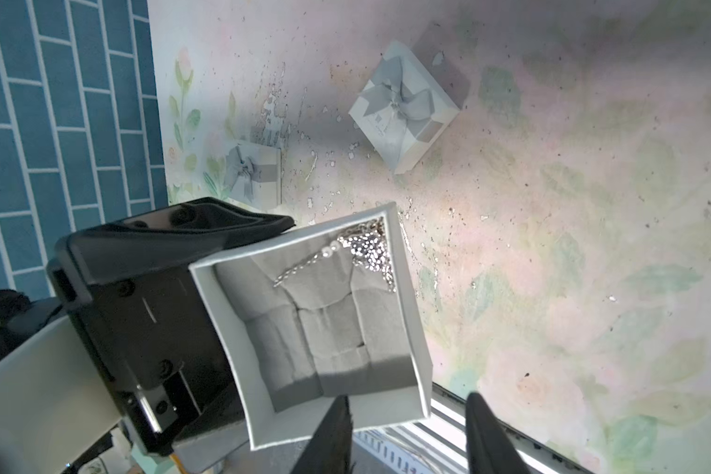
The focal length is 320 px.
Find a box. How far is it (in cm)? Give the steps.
Location: (404, 109)
Opposite edges: (366, 135), (433, 78)
Size in the image = sqrt((433 - 366)^2 + (135 - 78)^2) = 88 px
Physical size: about 7.5 cm
Depth = focal length * physical size / size in the image = 320 * 7.5 / 88 = 27.3 cm
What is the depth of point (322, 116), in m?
0.368
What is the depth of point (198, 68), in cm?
49.1
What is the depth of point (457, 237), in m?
0.302
